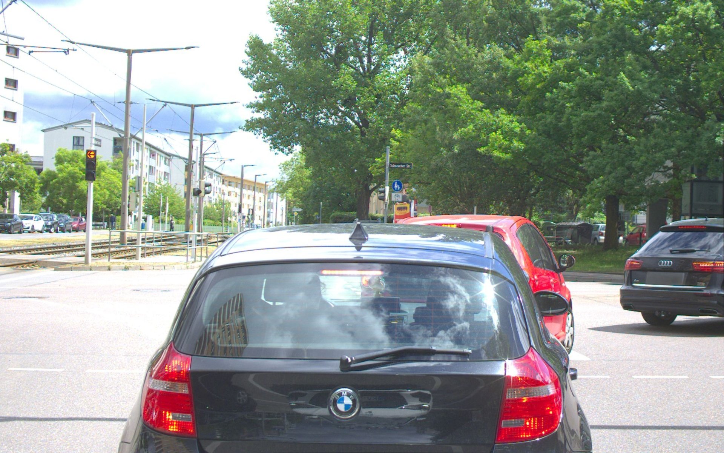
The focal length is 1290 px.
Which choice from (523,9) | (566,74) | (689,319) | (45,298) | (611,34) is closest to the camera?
(689,319)

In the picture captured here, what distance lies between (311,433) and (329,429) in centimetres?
6

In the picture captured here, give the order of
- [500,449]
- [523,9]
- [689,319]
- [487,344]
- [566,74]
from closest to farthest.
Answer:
1. [500,449]
2. [487,344]
3. [689,319]
4. [566,74]
5. [523,9]

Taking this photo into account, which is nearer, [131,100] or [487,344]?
[487,344]

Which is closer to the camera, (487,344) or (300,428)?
(300,428)

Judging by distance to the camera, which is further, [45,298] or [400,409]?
[45,298]

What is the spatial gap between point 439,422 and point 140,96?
60.3 metres

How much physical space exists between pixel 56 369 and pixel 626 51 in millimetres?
30190

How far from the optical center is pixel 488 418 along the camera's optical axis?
4267 millimetres

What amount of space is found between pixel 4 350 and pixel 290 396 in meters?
9.78

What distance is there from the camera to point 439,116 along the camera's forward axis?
5205 centimetres

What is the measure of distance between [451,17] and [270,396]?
76.2m

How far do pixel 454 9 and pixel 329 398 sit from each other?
77.2 metres

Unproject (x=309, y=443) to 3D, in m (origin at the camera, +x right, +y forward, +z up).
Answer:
(-0.16, 4.10, -0.70)

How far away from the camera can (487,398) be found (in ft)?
13.8

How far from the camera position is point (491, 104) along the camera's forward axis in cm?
4495

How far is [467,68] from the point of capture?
2050 inches

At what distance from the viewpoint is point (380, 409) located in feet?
13.6

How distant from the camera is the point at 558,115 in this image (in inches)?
1727

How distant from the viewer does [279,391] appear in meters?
4.14

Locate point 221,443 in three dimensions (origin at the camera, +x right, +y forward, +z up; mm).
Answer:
(-440, 4107, -698)

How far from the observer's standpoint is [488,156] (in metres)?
49.6

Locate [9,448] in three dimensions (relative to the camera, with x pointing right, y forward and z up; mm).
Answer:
(-2147, 7927, -1381)
